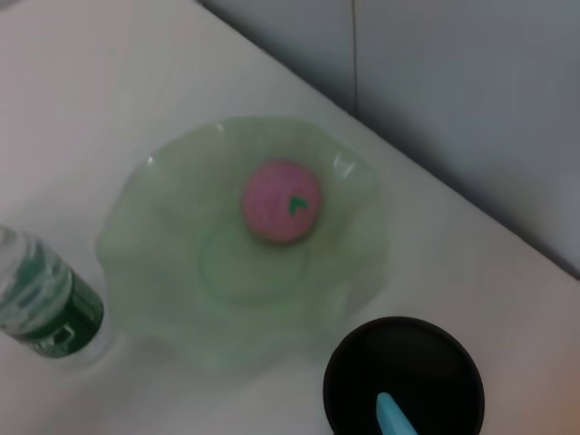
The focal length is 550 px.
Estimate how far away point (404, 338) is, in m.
0.31
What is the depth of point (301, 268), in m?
0.44
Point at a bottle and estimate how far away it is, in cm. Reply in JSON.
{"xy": [51, 312], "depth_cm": 35.3}
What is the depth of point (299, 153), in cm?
46.5
